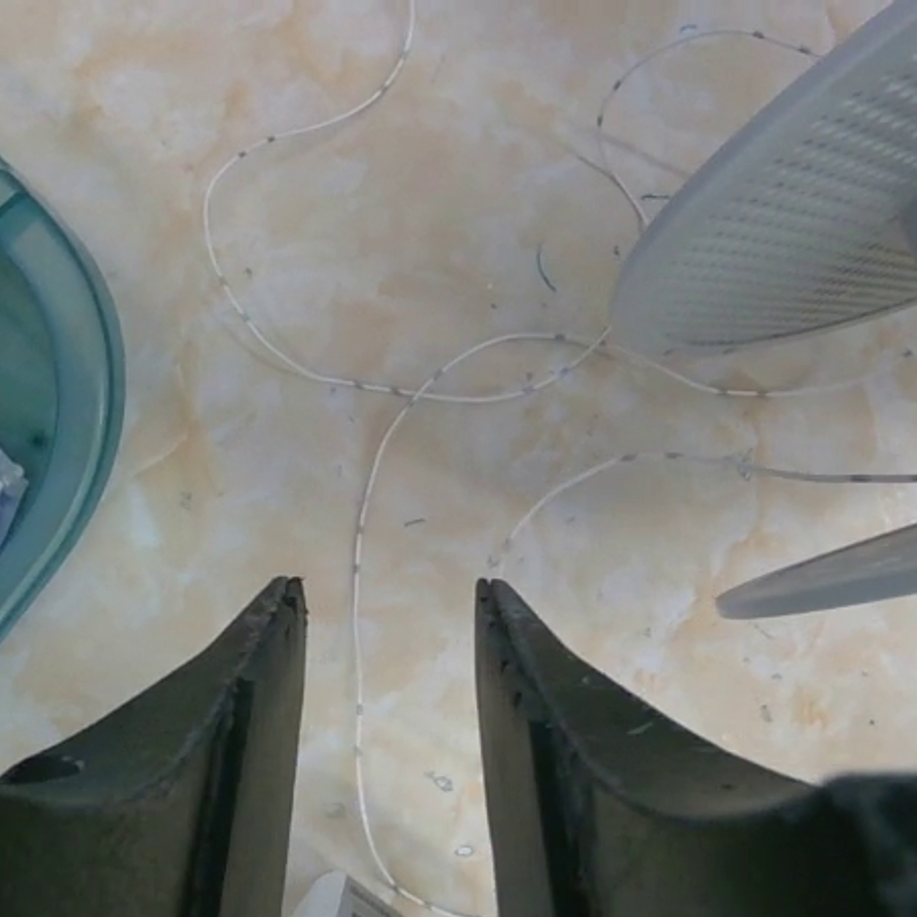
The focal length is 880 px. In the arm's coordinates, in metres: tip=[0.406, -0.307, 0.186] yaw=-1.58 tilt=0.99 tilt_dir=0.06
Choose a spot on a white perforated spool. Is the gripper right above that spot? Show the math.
White perforated spool: at (773, 259)
Going straight down, the gripper lands at: (438, 600)
Error right in the picture ~ 0.071 m
Error up in the picture ~ 0.065 m
Picture right, in the arm's axes = (cos(yaw), sin(yaw)) = (cos(-1.58), sin(-1.58)) = (-0.009, -1.000)
Picture up, in the arm's axes = (-sin(yaw), cos(yaw)) = (1.000, -0.009)
Move = error right * picture right + error up * picture up = 0.071 * (-0.009, -1.000) + 0.065 * (1.000, -0.009) = (0.064, -0.072) m
Goal = tip + move = (0.406, -0.307) + (0.064, -0.072) = (0.470, -0.379) m
Length of the move = sqrt(0.064**2 + (-0.072)**2) = 0.096 m
Lined up (within 0.02 m)? 0.096 >= 0.02, so no
